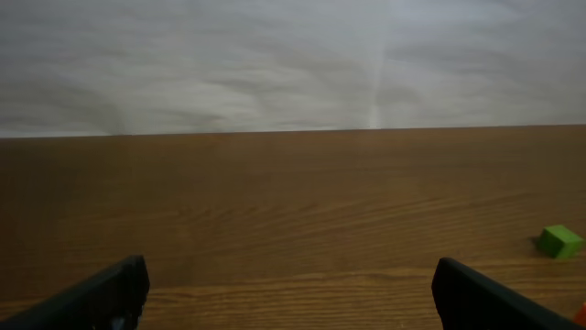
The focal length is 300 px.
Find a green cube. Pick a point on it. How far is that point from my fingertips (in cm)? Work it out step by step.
Where the fingertips would meet: at (287, 275), depth: about 9.6 cm
Green cube: at (560, 242), depth: about 33.2 cm
Forward = object depth - fingertip depth = 33.2 - 9.6 = 23.6 cm
Right of the fingertips: about 30.9 cm
Down from the fingertips: about 5.1 cm
Distance = sqrt(forward^2 + right^2 + down^2) = sqrt(23.6^2 + 30.9^2 + 5.1^2) = 39.2 cm
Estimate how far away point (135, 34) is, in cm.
54.2
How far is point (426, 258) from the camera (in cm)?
33.5
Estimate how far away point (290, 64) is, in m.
0.593
